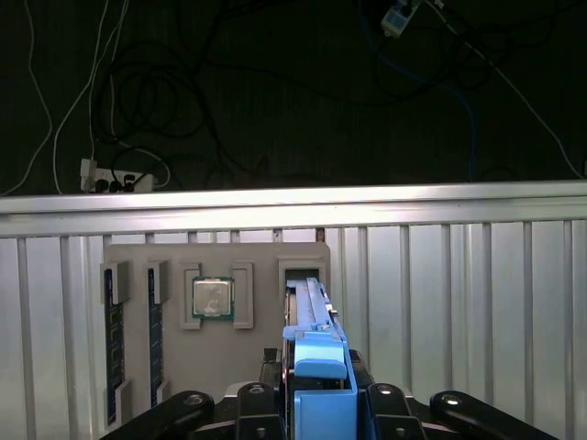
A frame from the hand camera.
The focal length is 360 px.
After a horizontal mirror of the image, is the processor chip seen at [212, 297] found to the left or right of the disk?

Right

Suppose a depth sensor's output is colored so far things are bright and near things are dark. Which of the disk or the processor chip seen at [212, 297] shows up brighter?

The processor chip

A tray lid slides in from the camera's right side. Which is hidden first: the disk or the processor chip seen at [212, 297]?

The disk

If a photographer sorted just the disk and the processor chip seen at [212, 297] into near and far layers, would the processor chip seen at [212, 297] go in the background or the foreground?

The background

